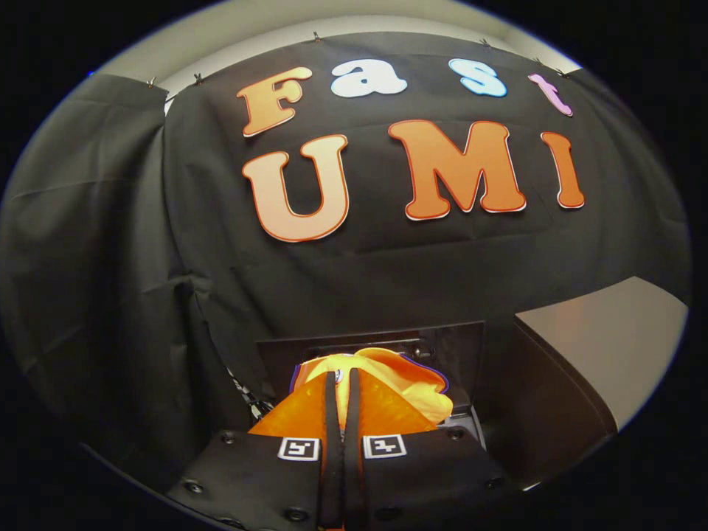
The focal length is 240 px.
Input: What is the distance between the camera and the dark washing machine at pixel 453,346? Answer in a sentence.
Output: The distance between the lens and the dark washing machine at pixel 453,346 is 34.8 cm.
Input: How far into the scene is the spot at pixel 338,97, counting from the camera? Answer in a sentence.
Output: The distance between the lens and the spot at pixel 338,97 is 57.8 cm.
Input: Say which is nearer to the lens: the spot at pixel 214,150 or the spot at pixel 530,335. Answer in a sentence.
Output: Weighing the spot at pixel 214,150 against the spot at pixel 530,335 for camera distance, the nearer is the spot at pixel 530,335.
